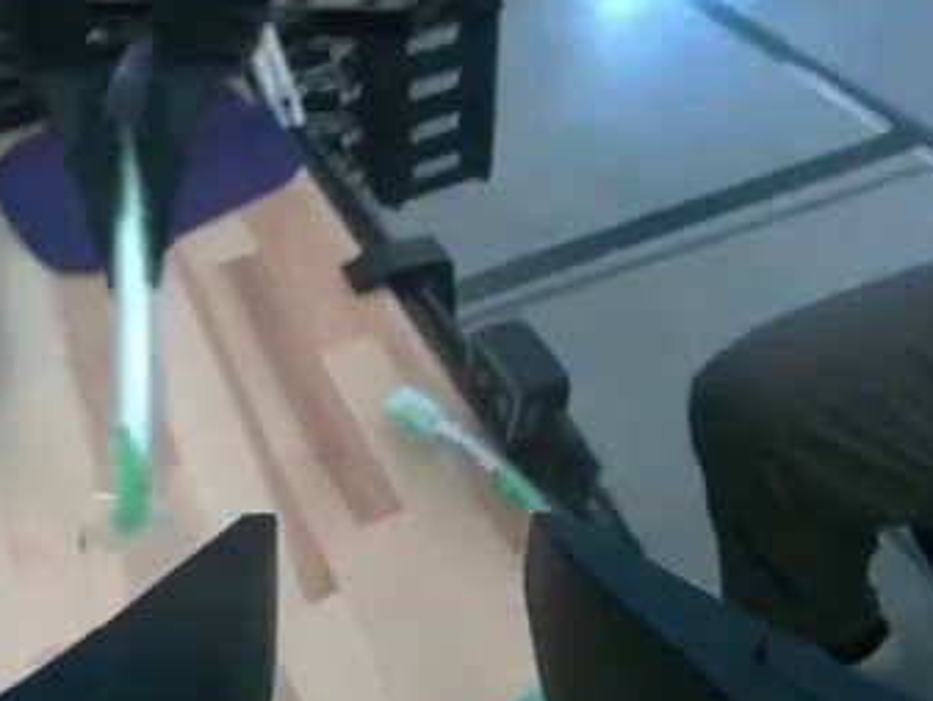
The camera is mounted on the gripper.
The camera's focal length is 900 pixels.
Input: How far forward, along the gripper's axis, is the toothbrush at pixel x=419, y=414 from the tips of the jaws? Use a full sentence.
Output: In the gripper's forward direction, the gap from the tips to the toothbrush at pixel x=419, y=414 measures 0.310m.
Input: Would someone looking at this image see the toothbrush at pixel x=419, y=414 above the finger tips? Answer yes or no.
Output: Yes.
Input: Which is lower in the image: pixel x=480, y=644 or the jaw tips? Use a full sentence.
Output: In the image, pixel x=480, y=644 appears lower than the jaw tips.
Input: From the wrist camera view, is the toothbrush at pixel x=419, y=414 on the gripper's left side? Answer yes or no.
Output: No.
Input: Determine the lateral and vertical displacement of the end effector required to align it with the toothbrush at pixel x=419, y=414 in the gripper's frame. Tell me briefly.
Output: Move the gripper 0.029m right and 0.101m down.
